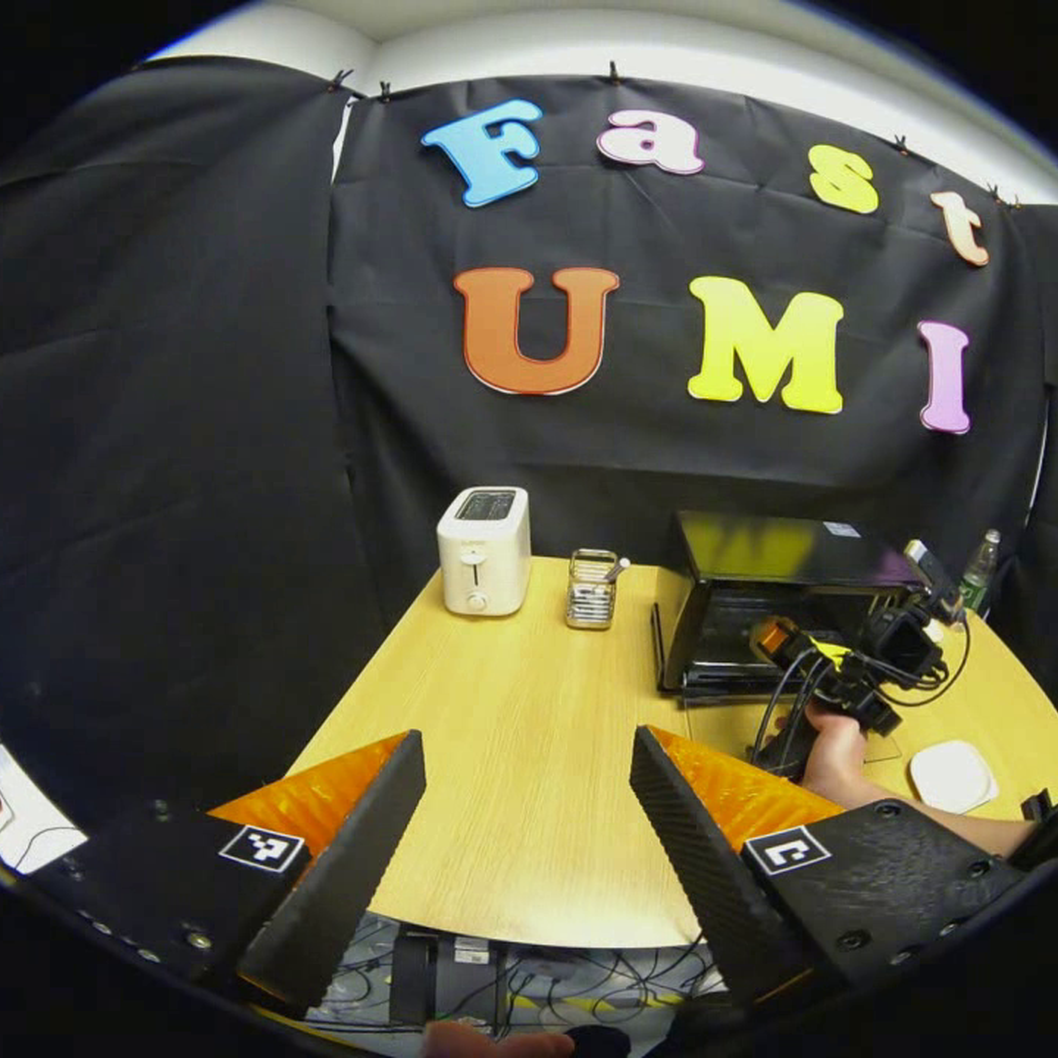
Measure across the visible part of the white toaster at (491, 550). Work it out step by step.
Real size: about 12.4 cm
Opposite edges: (439, 553), (529, 548)
Size in the image = sqrt((529 - 439)^2 + (553 - 548)^2) = 90 px
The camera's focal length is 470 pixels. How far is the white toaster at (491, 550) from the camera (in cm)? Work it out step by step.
Distance from the camera = focal length * real size / size in the image = 470 * 12.4 / 90 = 64.8 cm
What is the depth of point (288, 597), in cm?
77.4
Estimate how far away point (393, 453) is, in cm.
89.4
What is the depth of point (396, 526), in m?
0.955
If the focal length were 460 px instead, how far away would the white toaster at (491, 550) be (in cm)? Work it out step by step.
Distance from the camera = focal length * real size / size in the image = 460 * 12.4 / 90 = 63.4 cm
